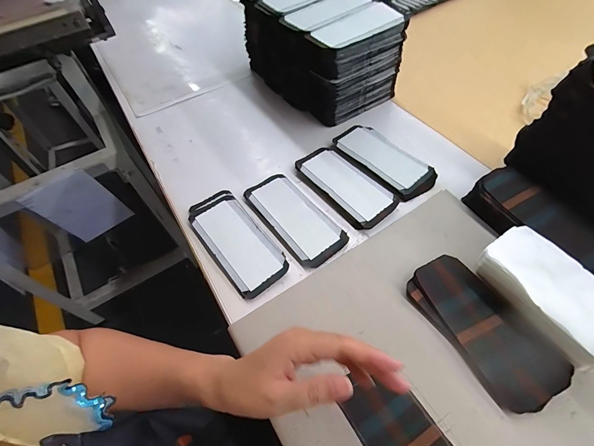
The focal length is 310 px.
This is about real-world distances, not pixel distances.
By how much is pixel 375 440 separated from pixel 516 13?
3.137ft

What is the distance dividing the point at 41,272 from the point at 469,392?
3.488 feet

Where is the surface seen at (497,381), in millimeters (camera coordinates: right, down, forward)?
(205, 162, 318)

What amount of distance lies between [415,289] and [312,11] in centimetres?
46.7

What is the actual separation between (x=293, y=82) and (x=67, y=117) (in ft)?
5.37

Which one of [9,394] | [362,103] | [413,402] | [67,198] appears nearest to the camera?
[9,394]

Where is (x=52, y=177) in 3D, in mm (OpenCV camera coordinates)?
(-527, -99, 660)

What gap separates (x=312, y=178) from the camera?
487 mm

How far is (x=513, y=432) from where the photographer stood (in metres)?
0.30

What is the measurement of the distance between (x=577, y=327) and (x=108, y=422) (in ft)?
1.44

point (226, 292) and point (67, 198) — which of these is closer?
point (226, 292)

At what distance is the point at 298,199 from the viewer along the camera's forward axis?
453 millimetres

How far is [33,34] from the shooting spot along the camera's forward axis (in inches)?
21.47

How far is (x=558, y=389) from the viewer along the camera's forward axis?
11.96 inches

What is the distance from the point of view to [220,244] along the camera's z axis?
42.8 cm

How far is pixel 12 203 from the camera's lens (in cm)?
64.9

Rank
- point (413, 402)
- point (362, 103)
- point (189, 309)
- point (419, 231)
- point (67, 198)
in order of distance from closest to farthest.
point (413, 402), point (419, 231), point (362, 103), point (67, 198), point (189, 309)

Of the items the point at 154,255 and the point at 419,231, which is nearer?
the point at 419,231

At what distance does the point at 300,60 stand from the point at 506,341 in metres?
0.51

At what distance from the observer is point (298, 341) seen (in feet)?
0.82

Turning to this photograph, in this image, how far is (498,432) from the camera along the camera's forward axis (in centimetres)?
30.0

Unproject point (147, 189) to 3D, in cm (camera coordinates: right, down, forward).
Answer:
(-41.1, -9.1, 84.1)
